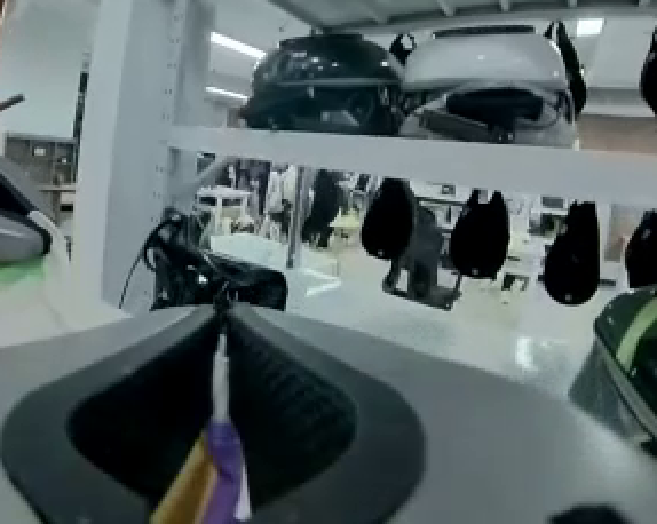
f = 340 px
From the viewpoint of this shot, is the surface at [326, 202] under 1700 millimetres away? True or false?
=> True
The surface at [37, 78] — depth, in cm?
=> 297.8 centimetres
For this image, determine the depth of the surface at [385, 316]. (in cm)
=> 100.1 centimetres
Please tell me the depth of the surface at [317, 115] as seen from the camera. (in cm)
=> 55.9 centimetres
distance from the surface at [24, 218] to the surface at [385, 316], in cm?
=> 91.6 centimetres
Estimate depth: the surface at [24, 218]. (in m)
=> 0.166 metres
